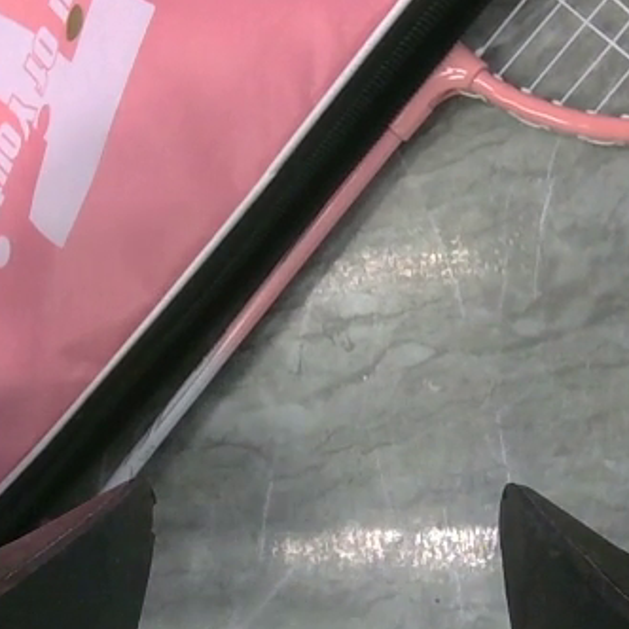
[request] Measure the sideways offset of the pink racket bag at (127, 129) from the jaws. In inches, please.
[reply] 2.6 in left.
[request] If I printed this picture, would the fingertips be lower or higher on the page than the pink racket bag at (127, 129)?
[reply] Lower.
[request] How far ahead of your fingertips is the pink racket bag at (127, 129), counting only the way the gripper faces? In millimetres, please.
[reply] 138 mm.
